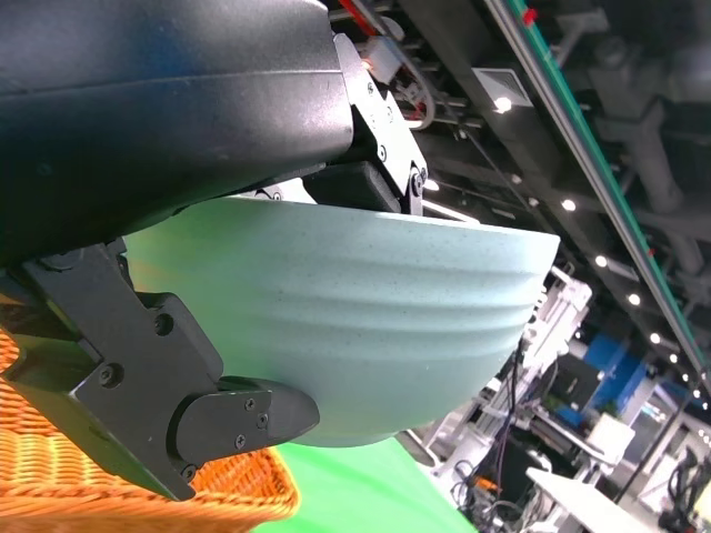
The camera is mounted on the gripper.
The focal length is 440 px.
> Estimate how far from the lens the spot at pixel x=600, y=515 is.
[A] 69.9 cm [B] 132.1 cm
B
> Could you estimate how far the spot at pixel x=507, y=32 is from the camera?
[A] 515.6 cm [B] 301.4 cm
B
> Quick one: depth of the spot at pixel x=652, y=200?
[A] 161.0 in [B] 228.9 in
A
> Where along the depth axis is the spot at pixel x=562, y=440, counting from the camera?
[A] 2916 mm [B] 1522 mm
A
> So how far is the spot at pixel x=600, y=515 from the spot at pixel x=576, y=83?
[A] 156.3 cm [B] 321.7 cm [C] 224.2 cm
B
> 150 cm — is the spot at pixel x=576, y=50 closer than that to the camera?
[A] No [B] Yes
A
